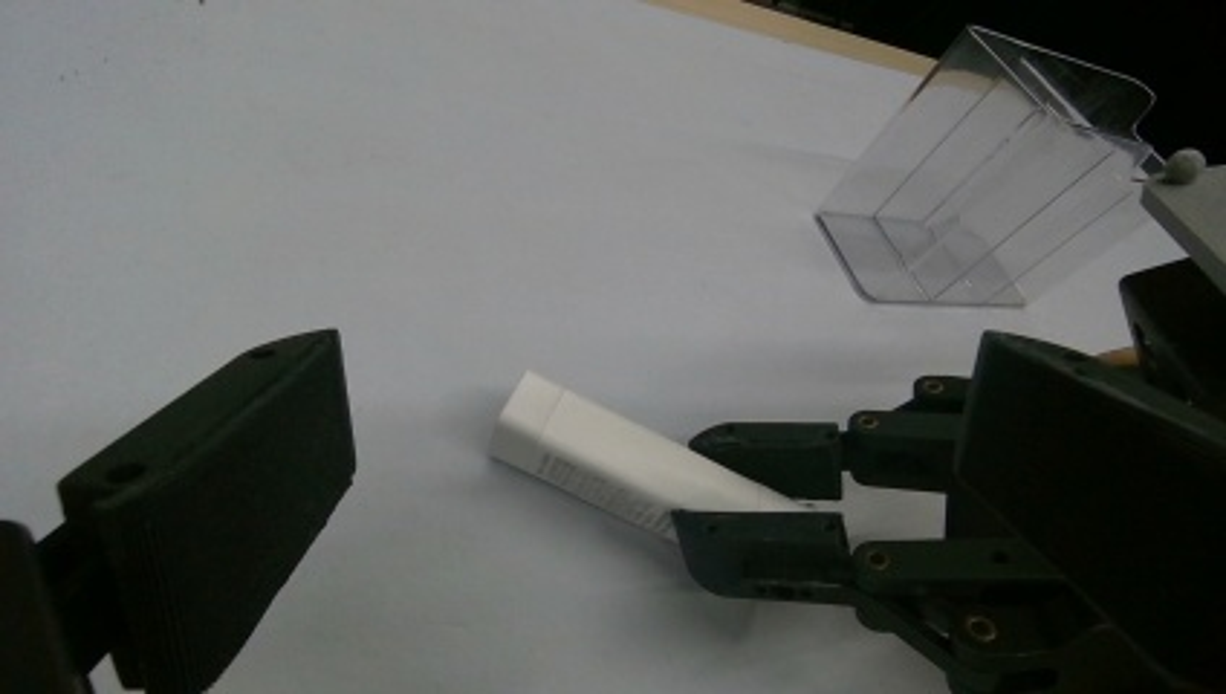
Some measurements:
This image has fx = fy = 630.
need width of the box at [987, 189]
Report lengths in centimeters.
My estimate is 13.8 cm.
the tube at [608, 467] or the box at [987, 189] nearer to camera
The tube, I think.
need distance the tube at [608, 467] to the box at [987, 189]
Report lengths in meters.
It comes to 0.198 m.
